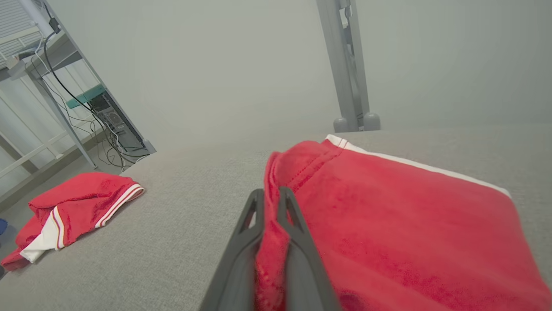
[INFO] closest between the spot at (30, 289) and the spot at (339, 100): the spot at (30, 289)
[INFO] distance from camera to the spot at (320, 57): 61 cm
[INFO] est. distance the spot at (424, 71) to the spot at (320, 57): 23 cm
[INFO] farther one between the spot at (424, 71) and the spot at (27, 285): the spot at (424, 71)
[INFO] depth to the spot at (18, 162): 202 cm
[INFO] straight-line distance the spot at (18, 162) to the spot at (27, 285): 255 cm
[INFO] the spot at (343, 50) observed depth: 59 cm
